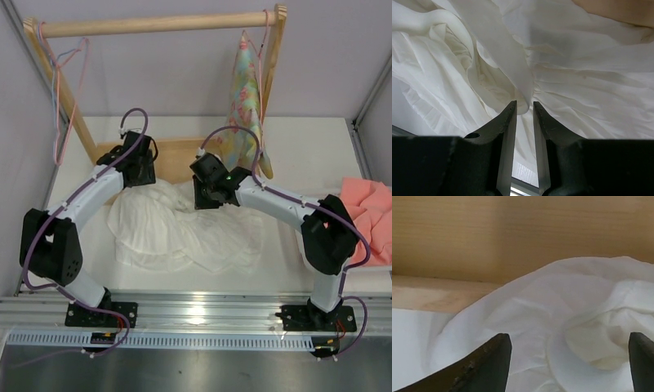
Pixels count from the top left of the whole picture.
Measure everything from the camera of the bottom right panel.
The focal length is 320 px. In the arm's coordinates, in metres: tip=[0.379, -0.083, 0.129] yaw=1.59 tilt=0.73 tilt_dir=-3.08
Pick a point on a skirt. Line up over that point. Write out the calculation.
Skirt: at (619, 324)
Spot straight below the gripper: (570, 323)
Error right in the picture ≈ 0.028 m
Error up in the picture ≈ -0.003 m
Picture right, in the arm's axes = (cos(yaw), sin(yaw)) = (cos(1.59), sin(1.59)) = (-0.019, 1.000)
Picture up, in the arm's axes = (-sin(yaw), cos(yaw)) = (-1.000, -0.019)
Move = error right × picture right + error up × picture up = 0.028 × (-0.019, 1.000) + (-0.003) × (-1.000, -0.019) = (0.002, 0.028) m
Goal = tip + move = (0.379, -0.083) + (0.002, 0.028) = (0.381, -0.055) m
Distance to move = √(0.002² + 0.028²) = 0.028 m
Lined up before moving (within 0.02 m)? 0.028 ≥ 0.02, so no
